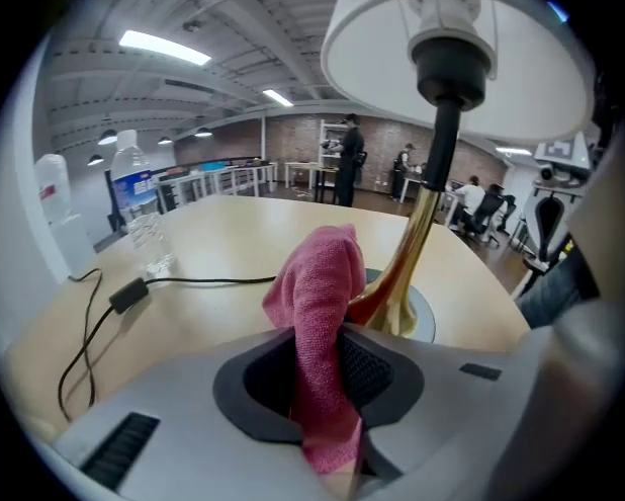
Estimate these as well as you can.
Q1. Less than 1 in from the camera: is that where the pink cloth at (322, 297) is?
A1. nope

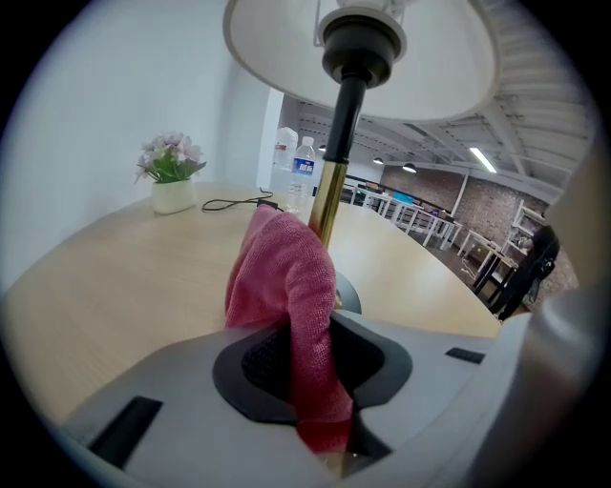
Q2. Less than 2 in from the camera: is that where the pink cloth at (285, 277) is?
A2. nope

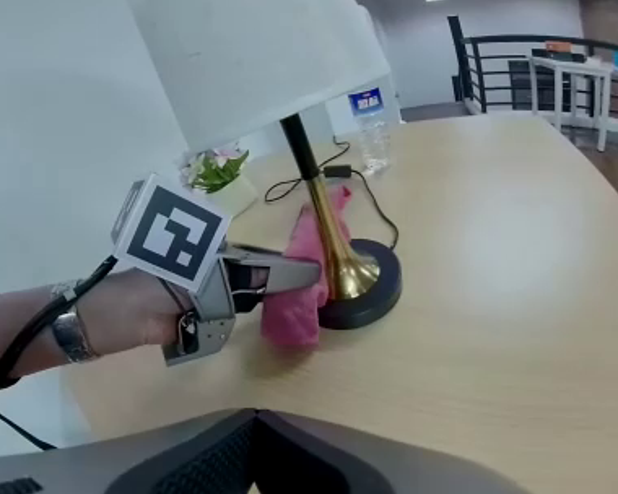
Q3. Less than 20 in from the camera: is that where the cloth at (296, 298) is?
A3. yep

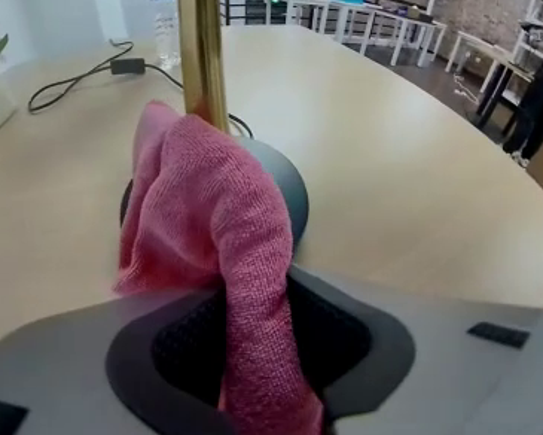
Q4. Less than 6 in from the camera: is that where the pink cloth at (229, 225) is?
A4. yep

